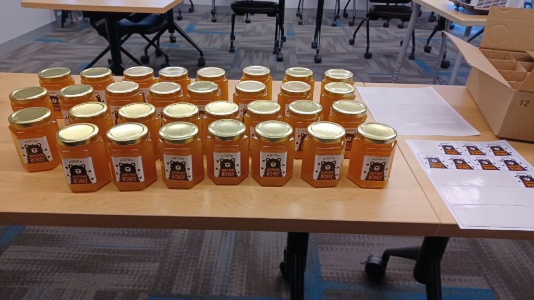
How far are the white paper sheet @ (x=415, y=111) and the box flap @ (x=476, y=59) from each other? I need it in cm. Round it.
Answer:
15
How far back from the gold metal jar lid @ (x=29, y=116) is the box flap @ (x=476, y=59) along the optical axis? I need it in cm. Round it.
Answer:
17
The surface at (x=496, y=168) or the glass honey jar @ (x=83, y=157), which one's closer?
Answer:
glass honey jar @ (x=83, y=157)
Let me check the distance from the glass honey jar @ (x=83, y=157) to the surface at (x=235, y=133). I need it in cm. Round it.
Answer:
21
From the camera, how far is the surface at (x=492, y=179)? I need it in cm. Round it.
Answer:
75
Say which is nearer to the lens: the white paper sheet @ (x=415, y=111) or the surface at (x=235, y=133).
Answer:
surface at (x=235, y=133)
